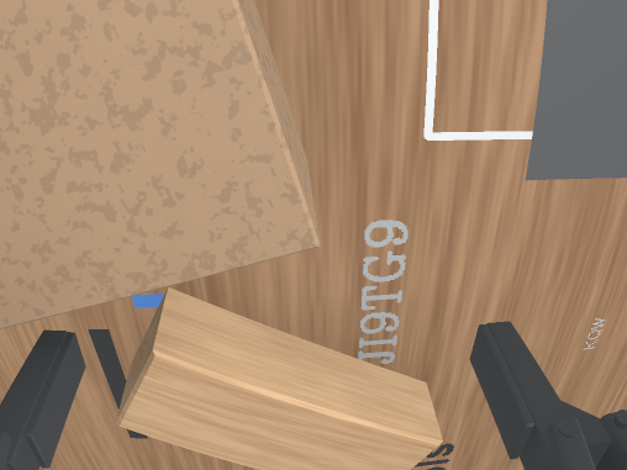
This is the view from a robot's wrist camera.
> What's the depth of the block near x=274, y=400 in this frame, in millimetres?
Around 144 millimetres.
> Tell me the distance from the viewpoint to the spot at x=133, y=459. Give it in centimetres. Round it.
Around 21 centimetres.
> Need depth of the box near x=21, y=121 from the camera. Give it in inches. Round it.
Around 3 inches.
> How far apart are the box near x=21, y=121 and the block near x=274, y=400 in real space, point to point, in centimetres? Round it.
Around 10 centimetres.
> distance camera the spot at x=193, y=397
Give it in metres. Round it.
Around 0.14 metres.
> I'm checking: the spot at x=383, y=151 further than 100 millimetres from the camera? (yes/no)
Yes.
